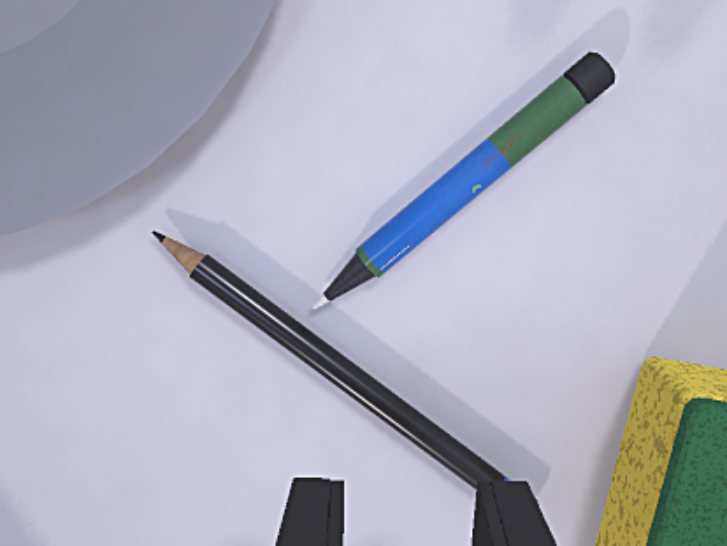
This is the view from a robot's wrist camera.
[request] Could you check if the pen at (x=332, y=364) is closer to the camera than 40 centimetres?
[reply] Yes.
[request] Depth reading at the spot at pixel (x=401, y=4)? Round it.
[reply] 17 centimetres.
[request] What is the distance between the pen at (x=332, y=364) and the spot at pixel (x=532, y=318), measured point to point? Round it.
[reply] 5 centimetres.
